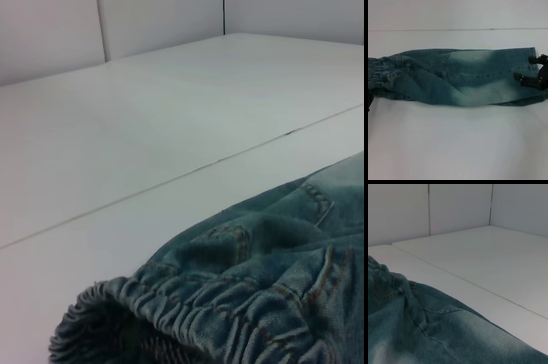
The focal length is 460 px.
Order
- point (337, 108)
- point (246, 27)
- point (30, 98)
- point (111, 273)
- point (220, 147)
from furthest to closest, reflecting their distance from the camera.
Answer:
point (246, 27) → point (30, 98) → point (337, 108) → point (220, 147) → point (111, 273)

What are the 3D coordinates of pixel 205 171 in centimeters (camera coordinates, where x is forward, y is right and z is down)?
(48.2, 2.5, -1.1)

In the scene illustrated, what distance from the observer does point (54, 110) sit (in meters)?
0.720

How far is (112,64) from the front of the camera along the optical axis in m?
0.996

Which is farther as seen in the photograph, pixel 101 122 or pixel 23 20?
pixel 23 20

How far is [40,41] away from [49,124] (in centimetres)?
32.1

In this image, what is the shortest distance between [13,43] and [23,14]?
5.4cm

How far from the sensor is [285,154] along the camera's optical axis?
51.1 centimetres

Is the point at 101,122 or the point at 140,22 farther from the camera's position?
the point at 140,22

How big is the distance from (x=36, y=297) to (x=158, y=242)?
0.102 meters

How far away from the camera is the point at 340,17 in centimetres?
102.7

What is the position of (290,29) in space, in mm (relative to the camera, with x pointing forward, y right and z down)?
(1132, 259, -368)

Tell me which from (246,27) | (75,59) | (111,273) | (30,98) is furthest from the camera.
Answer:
(246,27)

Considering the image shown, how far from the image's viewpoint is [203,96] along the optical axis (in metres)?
0.731

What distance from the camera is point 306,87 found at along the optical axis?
737mm

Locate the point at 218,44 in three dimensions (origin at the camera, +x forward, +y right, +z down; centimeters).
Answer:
(111.4, 8.6, -32.7)

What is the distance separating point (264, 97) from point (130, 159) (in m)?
0.277

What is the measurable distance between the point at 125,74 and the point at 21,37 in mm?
206

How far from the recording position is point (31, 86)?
0.874 meters

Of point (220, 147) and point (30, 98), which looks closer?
point (220, 147)

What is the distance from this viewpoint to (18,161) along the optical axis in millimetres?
540

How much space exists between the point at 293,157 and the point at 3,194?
0.305 metres

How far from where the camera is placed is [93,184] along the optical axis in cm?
47.2
